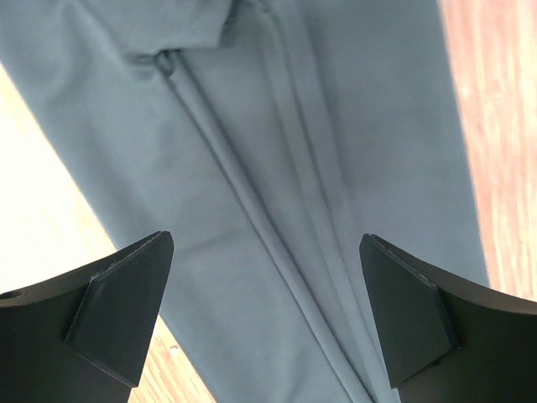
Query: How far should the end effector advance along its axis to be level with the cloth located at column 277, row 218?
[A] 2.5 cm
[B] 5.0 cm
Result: [B]
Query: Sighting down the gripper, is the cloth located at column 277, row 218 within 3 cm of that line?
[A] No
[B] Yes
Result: [A]
